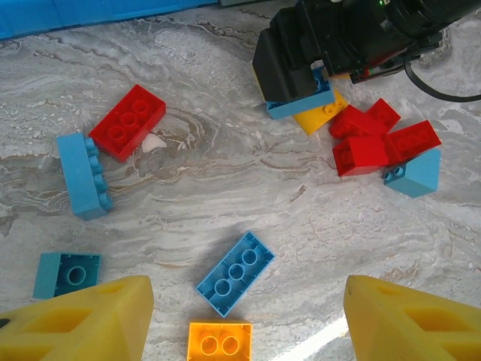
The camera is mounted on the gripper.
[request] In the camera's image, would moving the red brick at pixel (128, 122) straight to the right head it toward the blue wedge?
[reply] yes
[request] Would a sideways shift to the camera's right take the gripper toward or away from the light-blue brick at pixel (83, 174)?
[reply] away from
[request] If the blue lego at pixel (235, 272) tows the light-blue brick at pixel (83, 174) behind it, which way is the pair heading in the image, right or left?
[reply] right
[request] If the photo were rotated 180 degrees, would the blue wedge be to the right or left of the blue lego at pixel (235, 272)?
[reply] left
